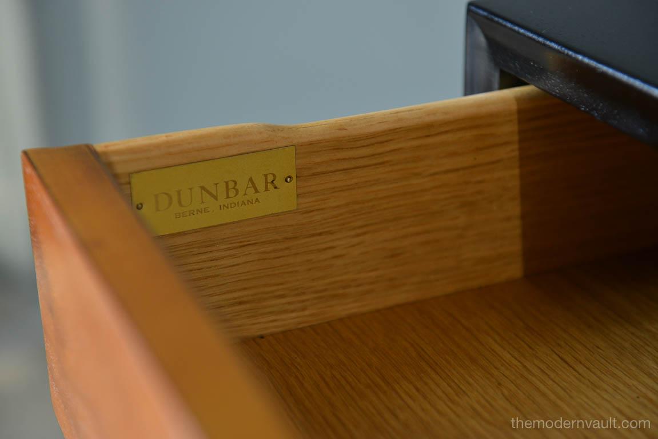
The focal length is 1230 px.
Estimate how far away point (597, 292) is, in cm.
49.0
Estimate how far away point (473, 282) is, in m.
0.486
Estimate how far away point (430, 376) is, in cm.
43.9
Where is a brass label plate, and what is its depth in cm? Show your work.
Pixel: (216, 191)
Opposite edges: (133, 205), (296, 176)
Apparent span = √((296 - 133)² + (205 - 176)²) = 166 px
Actual span ≈ 5.6 cm
Depth = focal length × actual span / apparent span = 1230 × 5.6 / 166 = 41.5 cm
